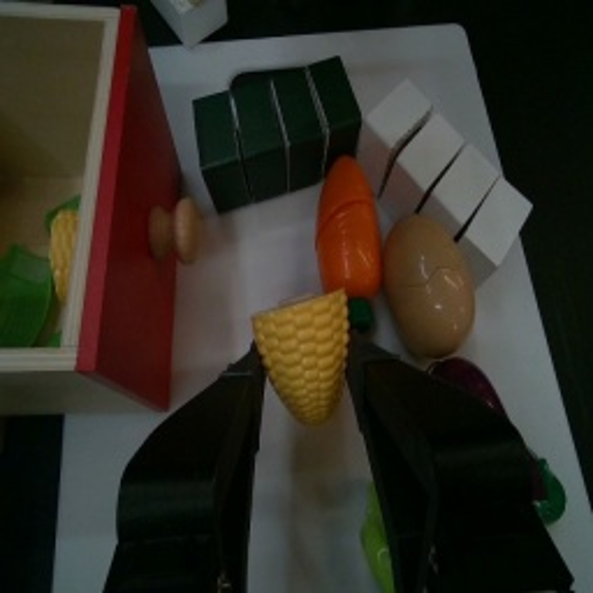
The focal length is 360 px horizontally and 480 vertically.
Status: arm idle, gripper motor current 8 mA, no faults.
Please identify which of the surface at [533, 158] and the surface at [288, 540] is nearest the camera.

surface at [288, 540]

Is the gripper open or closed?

Closed on a toy corn piece.

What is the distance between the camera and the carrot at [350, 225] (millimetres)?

172

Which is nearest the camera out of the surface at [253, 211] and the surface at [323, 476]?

surface at [323, 476]

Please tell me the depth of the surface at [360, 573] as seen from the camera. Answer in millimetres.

159

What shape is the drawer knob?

The drawer knob is round.

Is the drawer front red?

Yes, it's red.

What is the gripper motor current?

The gripper motor current is 8 mA.

